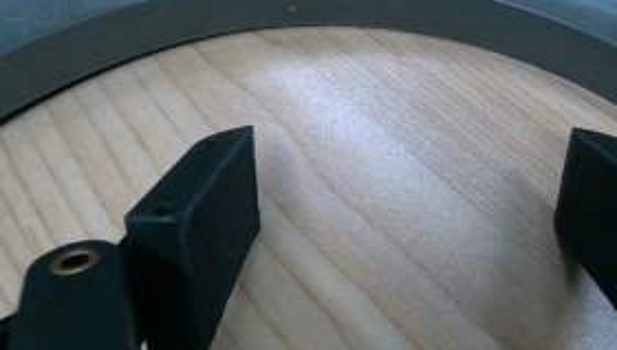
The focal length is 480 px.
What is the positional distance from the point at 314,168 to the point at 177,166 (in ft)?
0.136

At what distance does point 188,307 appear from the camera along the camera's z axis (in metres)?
0.069

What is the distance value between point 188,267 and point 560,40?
3.93 inches

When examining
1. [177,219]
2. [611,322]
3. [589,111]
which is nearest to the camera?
[177,219]

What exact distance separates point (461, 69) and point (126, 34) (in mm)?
87

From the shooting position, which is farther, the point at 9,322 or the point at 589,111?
the point at 589,111

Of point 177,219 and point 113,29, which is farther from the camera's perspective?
point 113,29

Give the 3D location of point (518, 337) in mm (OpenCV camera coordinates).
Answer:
(42, 32, 93)

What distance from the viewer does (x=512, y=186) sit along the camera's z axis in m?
0.106

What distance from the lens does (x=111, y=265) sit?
0.212 feet

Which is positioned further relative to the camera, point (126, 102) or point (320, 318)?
point (126, 102)

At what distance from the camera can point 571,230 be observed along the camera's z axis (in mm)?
91

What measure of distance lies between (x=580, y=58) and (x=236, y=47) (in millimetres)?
90

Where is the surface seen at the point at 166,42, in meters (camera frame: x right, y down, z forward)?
(-0.038, -0.036, 0.130)

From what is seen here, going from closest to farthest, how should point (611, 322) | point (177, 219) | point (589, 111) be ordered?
point (177, 219) → point (611, 322) → point (589, 111)

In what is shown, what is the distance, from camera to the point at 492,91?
0.117 meters

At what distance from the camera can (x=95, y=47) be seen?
0.124 metres

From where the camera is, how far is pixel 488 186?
0.351ft

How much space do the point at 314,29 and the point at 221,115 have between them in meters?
0.036

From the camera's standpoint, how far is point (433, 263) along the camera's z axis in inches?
3.98

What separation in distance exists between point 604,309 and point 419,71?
0.228ft

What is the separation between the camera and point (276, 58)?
129mm

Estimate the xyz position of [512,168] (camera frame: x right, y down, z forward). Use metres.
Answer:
(0.048, -0.001, 0.108)
